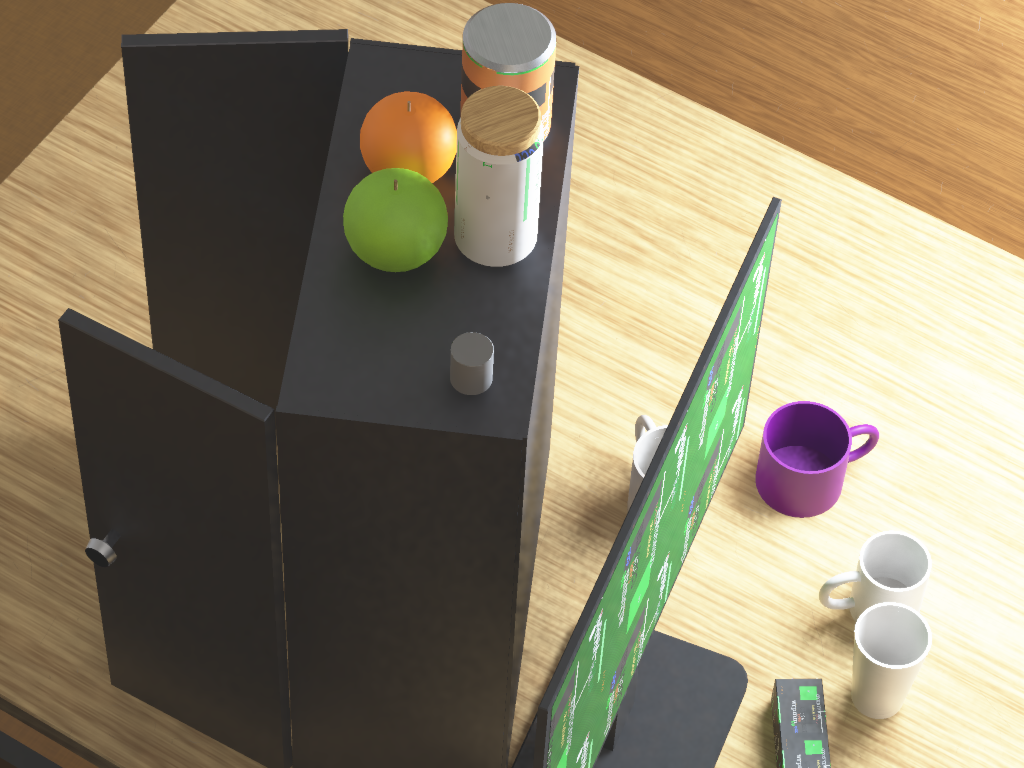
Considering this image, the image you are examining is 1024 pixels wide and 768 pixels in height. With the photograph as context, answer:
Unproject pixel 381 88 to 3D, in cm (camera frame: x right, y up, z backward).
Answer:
(-10.8, 24.4, -248.6)

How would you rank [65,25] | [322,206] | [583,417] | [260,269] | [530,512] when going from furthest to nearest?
[65,25] → [583,417] → [260,269] → [530,512] → [322,206]

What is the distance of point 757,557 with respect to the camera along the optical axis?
2897 mm

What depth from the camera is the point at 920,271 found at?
10.202 ft

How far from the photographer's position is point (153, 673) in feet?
8.926

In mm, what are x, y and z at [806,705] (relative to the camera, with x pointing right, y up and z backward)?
(269, -294, -2757)

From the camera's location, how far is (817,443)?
2959 mm

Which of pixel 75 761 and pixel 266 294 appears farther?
pixel 75 761

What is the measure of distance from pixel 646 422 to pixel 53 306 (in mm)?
622

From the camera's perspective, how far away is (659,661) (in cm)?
281.3

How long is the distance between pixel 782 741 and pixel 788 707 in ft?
0.119

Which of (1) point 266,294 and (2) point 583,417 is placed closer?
(1) point 266,294

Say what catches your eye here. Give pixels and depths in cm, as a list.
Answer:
- cup (887, 657): 279.9 cm

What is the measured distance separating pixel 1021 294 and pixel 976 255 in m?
0.065

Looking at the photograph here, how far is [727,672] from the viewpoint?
2809 mm

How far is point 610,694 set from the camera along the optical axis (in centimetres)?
253.6

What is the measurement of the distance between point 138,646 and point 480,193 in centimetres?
62.7

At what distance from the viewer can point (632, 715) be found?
2778 mm
